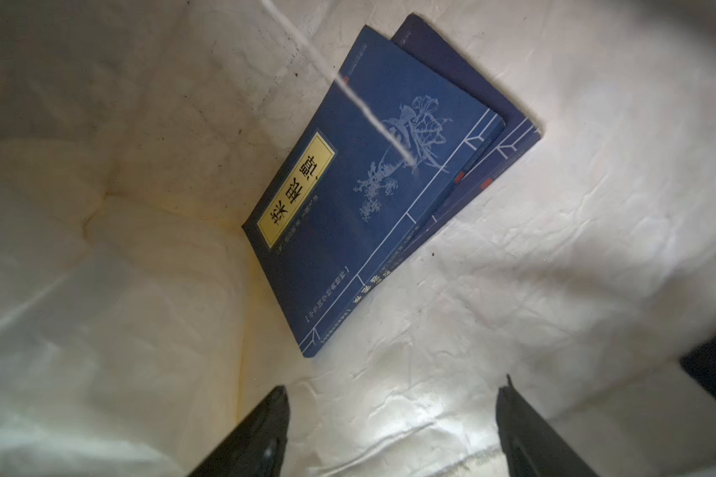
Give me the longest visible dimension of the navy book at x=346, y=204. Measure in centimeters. 18.1
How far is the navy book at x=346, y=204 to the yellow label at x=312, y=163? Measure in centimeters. 4.6
